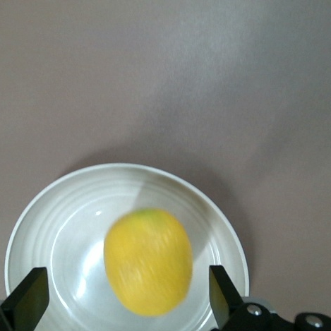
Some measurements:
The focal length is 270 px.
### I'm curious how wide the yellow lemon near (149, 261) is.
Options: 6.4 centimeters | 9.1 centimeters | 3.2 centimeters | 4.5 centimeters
6.4 centimeters

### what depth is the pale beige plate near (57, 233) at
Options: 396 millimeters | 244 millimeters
244 millimeters

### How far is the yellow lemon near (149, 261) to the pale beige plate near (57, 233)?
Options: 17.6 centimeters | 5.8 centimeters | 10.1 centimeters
10.1 centimeters

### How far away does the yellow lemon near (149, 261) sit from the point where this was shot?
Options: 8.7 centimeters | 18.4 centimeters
18.4 centimeters

